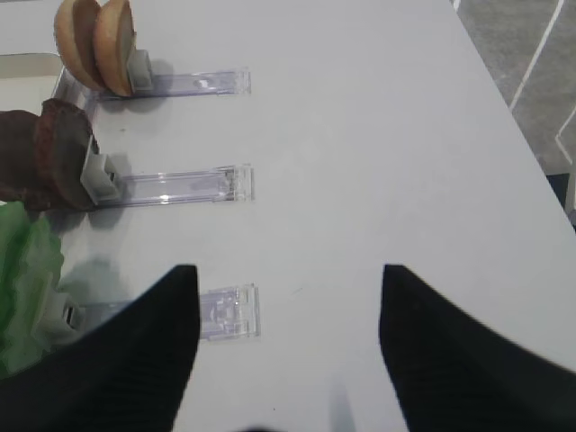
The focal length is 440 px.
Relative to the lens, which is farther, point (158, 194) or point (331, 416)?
point (158, 194)

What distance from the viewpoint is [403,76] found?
19.63 inches

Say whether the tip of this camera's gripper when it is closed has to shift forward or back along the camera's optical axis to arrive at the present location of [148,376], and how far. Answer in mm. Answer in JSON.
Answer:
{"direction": "back", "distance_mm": 38}

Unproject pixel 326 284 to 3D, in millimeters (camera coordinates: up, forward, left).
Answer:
(-66, 352, -29)

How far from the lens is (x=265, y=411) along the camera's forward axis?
0.301 m

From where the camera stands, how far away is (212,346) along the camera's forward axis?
1.071ft

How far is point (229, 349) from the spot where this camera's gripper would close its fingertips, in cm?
22.4

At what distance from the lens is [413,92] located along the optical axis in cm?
48.2

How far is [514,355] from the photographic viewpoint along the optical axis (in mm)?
75

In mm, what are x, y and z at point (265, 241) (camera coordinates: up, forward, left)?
(-34, 377, 21)

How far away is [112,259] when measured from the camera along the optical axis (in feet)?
1.213

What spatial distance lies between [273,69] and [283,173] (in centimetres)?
15.5

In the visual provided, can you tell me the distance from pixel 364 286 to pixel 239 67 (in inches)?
11.79

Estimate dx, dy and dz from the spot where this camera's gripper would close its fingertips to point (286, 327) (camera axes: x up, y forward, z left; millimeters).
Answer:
(-69, 211, 3)

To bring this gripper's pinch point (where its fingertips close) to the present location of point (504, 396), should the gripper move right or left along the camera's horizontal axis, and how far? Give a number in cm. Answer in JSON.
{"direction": "right", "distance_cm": 3.0}

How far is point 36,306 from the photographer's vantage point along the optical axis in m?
0.285

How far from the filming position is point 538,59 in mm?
1544

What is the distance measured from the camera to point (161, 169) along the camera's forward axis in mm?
424

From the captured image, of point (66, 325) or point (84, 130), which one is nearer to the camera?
point (66, 325)

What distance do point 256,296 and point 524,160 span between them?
0.938 ft

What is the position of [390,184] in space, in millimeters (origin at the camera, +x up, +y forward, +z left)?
(16, 409, -93)

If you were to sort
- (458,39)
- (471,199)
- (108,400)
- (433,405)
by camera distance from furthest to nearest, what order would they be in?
(458,39) → (471,199) → (433,405) → (108,400)

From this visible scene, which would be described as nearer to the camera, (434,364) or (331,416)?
(434,364)

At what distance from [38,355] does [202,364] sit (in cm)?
10.7

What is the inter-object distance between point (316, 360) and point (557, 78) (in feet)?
5.099

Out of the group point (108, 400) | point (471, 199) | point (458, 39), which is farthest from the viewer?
point (458, 39)
